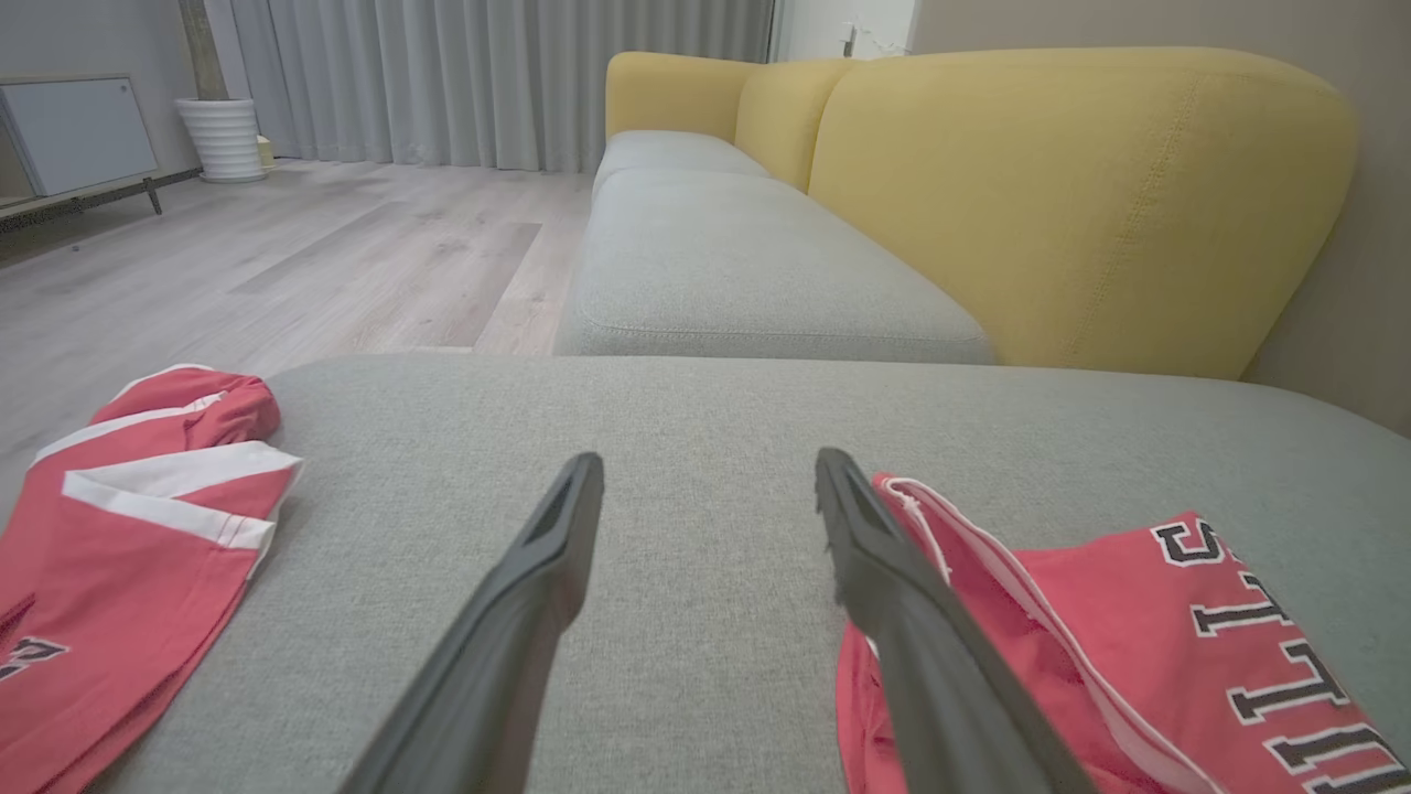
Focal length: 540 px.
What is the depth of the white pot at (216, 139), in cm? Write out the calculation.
Physical size ≈ 28.4 cm
Edges: (194, 143), (257, 133)
Size in the image = √((257 - 194)² + (143 - 133)²) = 64 px
Depth = focal length × physical size / size in the image = 540 × 28.4 / 64 = 239.6 cm
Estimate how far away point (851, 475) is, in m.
0.10
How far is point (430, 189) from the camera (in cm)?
273.2
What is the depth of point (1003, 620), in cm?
20.4
